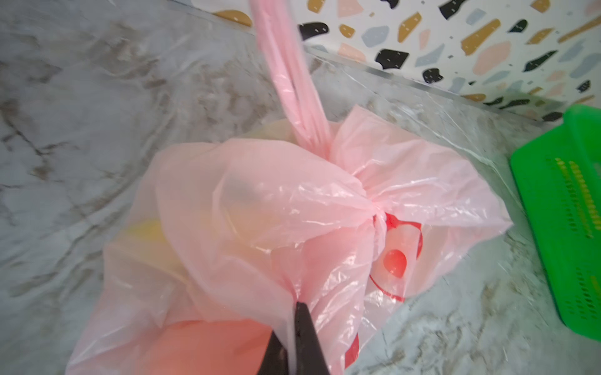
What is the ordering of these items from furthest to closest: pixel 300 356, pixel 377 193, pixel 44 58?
1. pixel 44 58
2. pixel 377 193
3. pixel 300 356

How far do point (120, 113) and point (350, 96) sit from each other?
278 mm

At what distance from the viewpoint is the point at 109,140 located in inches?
7.70

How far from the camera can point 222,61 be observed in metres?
0.254

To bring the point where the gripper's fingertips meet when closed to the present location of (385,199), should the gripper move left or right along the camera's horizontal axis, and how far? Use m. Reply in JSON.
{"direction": "right", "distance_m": 0.060}

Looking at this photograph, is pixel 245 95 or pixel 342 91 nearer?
pixel 245 95

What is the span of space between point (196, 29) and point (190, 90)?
0.080m

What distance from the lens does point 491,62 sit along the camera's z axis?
37.2 centimetres

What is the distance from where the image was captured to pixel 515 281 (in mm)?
338

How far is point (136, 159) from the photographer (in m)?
0.199

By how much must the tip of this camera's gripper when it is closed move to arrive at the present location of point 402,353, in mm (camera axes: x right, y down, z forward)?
(124, 118, 151)

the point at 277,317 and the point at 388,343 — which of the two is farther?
the point at 388,343

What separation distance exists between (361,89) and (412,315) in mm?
301

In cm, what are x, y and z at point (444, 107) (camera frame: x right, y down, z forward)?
(26.8, -15.3, 38.2)

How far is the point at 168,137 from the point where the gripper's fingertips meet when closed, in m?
0.206

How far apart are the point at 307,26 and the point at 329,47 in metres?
0.046

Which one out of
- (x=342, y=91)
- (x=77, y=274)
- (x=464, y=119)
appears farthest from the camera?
(x=464, y=119)

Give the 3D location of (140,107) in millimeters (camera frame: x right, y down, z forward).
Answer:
(-157, -85, 211)

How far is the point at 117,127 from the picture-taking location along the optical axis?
20.0cm

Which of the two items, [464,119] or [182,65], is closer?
[182,65]

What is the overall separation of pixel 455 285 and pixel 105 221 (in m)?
0.413

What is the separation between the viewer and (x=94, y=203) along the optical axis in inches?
7.14

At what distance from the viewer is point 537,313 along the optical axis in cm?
33.8

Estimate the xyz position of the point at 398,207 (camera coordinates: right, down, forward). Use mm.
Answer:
(69, 6, 144)

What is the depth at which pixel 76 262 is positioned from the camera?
0.169 meters

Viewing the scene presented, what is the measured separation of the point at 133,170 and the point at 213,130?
0.082 metres

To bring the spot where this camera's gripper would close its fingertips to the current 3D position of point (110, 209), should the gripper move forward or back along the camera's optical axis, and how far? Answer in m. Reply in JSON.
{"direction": "forward", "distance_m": 0.090}
